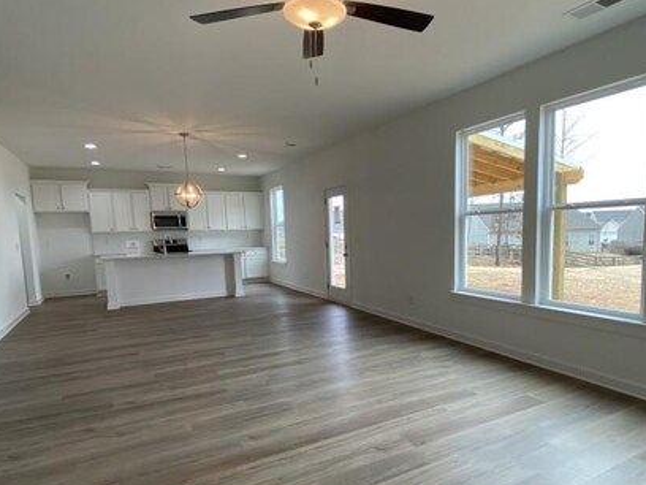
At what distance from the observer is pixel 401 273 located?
5576mm

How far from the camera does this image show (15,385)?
3.69 m

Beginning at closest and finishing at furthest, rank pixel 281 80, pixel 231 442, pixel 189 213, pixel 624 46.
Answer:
pixel 231 442
pixel 624 46
pixel 281 80
pixel 189 213

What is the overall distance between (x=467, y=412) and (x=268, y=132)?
15.7ft

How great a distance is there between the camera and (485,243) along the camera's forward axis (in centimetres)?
443

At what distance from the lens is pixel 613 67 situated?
10.3 ft

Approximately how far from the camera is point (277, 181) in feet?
31.5

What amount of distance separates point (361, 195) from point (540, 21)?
3.63 m

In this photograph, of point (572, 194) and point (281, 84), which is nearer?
point (572, 194)

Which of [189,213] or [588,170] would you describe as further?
[189,213]

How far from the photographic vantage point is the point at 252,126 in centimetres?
583

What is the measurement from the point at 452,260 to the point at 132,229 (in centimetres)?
726

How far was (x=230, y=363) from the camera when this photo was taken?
4.08m

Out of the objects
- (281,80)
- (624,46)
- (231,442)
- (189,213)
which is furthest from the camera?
(189,213)

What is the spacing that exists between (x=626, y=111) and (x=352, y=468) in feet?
10.8

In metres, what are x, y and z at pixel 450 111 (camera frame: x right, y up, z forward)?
(1.44, 1.43, 4.69)

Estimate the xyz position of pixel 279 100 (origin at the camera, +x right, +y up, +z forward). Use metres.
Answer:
(-0.46, 1.54, 4.79)

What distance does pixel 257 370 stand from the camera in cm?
385

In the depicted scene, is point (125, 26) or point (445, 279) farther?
point (445, 279)

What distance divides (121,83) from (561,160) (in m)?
4.13

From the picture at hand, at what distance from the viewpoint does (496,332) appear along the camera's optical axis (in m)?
4.09

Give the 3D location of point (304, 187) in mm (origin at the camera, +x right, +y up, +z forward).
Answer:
(-328, 1022, 8260)

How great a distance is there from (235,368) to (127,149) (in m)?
4.89
